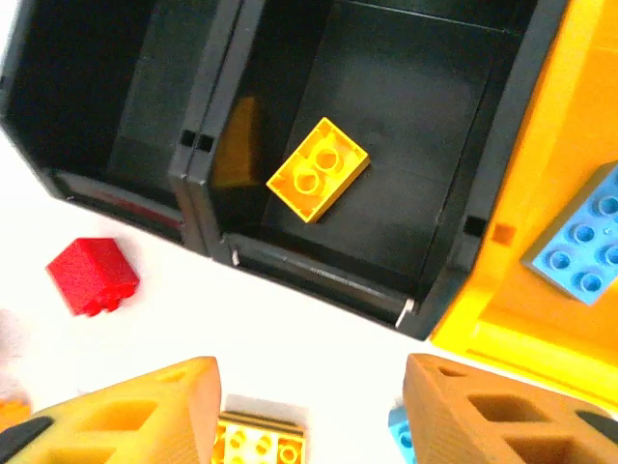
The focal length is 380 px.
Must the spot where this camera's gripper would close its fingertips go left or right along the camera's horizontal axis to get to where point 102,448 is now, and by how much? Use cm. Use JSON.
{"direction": "left", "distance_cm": 3.2}

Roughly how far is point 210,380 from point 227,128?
0.378 feet

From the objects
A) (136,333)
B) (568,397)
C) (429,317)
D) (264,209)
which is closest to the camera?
(568,397)

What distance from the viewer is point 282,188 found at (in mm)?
213

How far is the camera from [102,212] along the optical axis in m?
0.230

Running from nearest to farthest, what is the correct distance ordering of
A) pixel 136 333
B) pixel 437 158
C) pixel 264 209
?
pixel 437 158 → pixel 264 209 → pixel 136 333

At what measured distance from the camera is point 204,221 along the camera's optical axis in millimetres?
190

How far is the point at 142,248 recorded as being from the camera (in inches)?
10.25

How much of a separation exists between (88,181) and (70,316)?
11.4 cm

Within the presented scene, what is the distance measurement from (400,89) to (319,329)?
0.149 metres

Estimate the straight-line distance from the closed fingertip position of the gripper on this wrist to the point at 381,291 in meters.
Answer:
0.091

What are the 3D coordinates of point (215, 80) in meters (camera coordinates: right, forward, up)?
(-0.039, 0.164, 0.066)

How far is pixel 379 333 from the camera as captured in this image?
220 mm

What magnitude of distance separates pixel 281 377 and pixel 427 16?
23.0 cm

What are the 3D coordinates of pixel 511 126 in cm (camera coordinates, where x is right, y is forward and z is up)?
(7.2, 13.0, 3.7)

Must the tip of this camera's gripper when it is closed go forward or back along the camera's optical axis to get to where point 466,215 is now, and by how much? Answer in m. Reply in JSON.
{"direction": "forward", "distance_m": 0.042}

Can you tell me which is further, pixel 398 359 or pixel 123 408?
pixel 398 359

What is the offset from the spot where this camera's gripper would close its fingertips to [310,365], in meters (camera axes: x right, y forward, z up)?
(0.002, 0.137, -0.045)

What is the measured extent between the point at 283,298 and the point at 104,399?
168 millimetres

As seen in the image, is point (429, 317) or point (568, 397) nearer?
point (568, 397)

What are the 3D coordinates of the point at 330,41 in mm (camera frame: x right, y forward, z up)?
(16, 229, 116)

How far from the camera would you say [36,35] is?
0.196 m

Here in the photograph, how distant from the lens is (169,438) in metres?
0.061

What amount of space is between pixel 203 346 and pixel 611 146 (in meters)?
0.258

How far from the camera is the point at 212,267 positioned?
0.247m

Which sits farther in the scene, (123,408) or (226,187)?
(226,187)

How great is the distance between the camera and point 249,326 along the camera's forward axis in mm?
240
